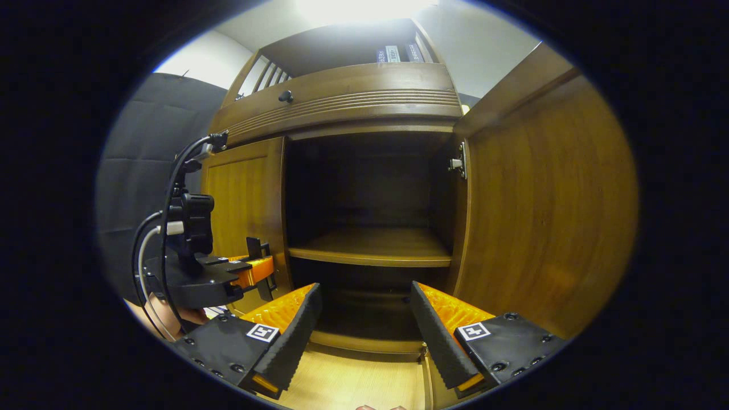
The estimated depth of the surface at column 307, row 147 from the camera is 12.9 inches.
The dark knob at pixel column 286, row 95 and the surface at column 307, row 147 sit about 5.0 inches from each other.
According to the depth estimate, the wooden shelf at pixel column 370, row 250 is 12.4 inches from the camera.
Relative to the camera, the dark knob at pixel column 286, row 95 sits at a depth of 9.2 inches.
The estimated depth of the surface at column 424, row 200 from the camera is 23.0 inches.
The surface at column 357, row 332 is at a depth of 15.2 inches.
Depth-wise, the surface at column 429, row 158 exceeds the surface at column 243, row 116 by 10.4 inches.
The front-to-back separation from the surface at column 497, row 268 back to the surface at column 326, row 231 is 14.0 inches.
